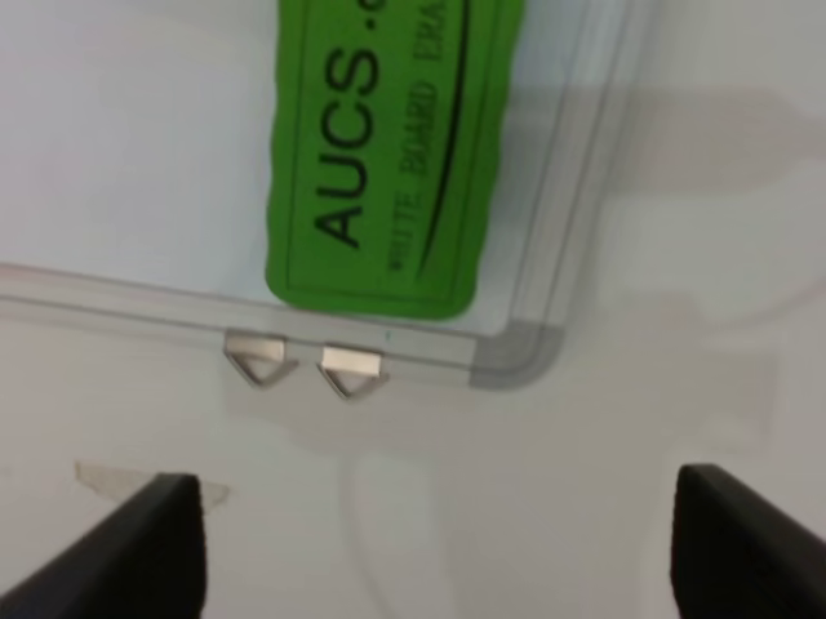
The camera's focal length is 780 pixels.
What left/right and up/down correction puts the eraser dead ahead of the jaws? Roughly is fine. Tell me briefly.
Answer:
Jog 0.01 m to the left and 0.03 m up.
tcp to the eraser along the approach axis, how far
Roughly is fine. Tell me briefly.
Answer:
Looks like 0.10 m.
